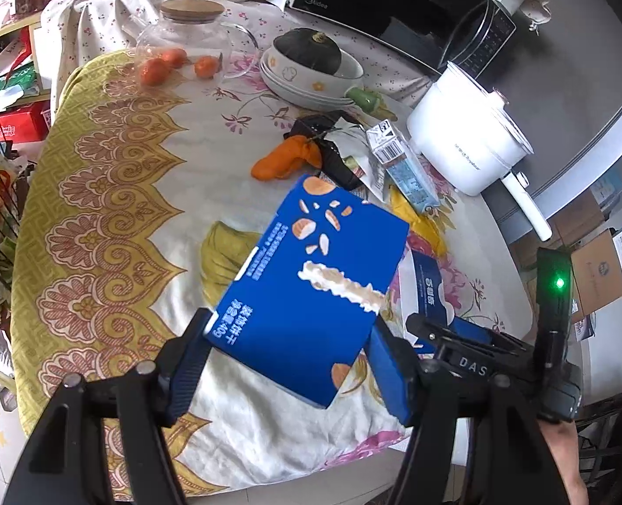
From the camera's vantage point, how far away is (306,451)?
17.4cm

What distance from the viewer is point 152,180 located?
21.9cm

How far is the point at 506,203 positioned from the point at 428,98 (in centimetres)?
37.5

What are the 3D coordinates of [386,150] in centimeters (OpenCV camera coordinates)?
(8.1, -10.5, 25.9)

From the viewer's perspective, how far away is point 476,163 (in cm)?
38.1

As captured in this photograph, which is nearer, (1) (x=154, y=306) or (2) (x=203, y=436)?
(2) (x=203, y=436)

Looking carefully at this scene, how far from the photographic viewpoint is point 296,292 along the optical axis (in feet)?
0.331

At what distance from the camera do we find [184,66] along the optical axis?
11.81 inches

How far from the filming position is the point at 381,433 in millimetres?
207

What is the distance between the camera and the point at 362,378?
22.4 centimetres

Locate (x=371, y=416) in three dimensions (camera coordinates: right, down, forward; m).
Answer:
(0.059, 0.150, 0.210)

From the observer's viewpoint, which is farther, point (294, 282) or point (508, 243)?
point (508, 243)

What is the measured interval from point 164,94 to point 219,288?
0.899 ft

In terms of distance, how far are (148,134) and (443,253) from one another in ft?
1.258

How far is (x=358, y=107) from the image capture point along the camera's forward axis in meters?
0.438

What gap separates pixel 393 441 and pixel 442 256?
24.5cm

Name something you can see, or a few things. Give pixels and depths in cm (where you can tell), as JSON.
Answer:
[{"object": "glass jar", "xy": [183, 36]}, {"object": "dark squash", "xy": [311, 54], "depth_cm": 29.5}, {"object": "blue biscuit box", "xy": [311, 275], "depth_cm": 10.4}, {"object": "microwave", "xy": [385, 3]}, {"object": "flowered tablecloth", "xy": [122, 197], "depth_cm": 19.7}]

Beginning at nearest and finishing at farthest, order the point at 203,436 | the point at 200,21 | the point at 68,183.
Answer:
the point at 203,436 < the point at 68,183 < the point at 200,21
